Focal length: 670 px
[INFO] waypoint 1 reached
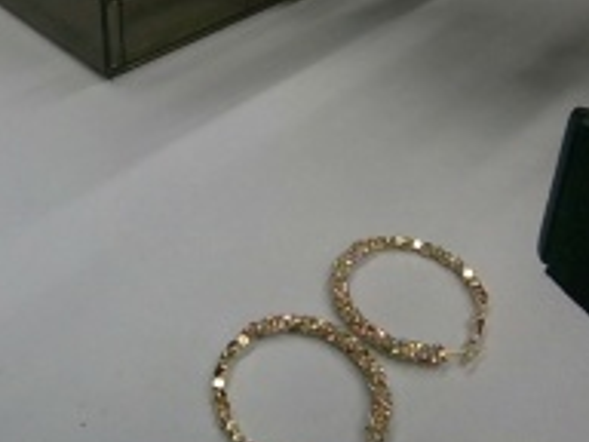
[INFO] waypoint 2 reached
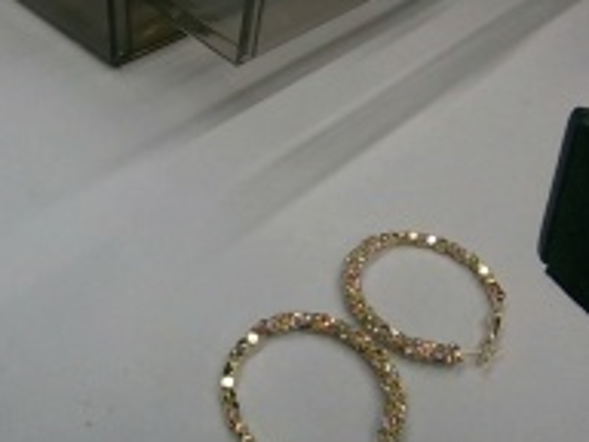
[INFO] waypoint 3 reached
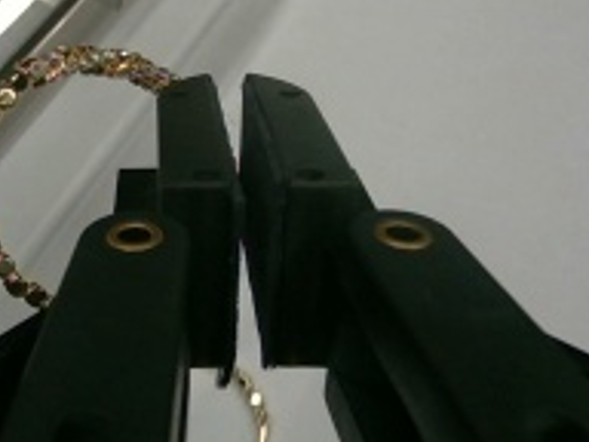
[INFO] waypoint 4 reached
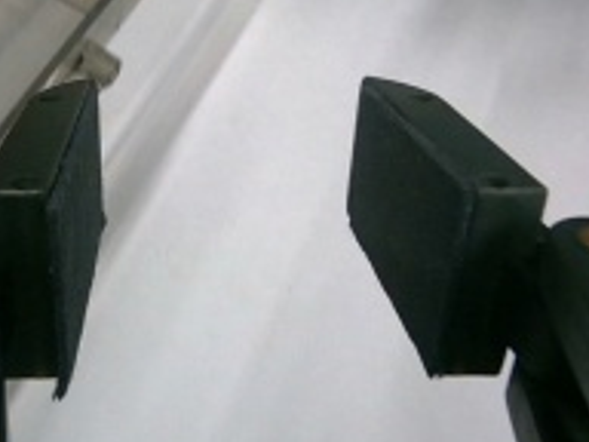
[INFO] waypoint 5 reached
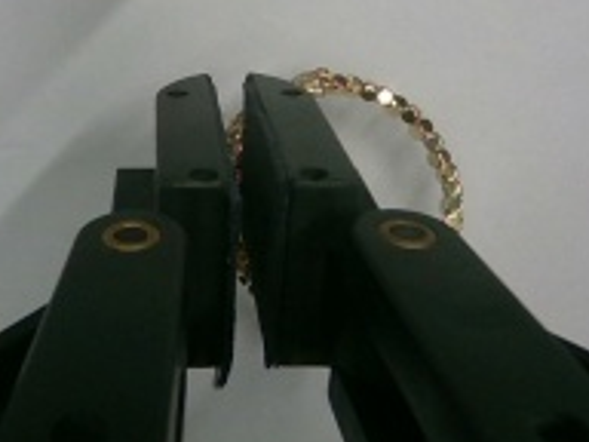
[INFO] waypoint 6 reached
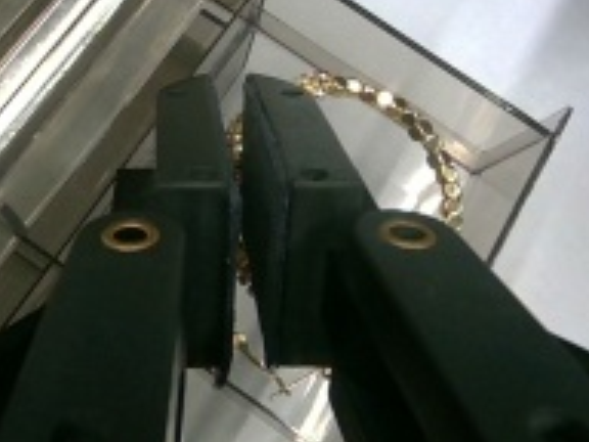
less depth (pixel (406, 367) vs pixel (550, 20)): pixel (406, 367)
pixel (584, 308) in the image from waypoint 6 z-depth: 0.199 meters
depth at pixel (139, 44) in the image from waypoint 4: 0.242 meters
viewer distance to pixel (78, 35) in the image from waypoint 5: 0.116 meters
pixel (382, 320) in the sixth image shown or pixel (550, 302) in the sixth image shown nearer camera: pixel (382, 320) in the sixth image shown
